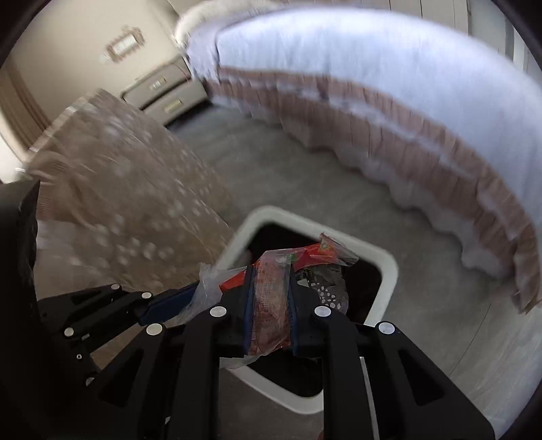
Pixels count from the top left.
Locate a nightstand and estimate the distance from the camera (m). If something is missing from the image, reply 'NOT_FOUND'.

(163, 91), 0.987 meters

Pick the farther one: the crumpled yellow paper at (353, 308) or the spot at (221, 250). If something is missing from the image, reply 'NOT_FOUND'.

NOT_FOUND

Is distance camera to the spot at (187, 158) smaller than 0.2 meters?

No.

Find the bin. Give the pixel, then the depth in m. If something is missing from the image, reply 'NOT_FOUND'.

(386, 267), 0.205 meters

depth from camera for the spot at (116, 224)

0.200 meters.

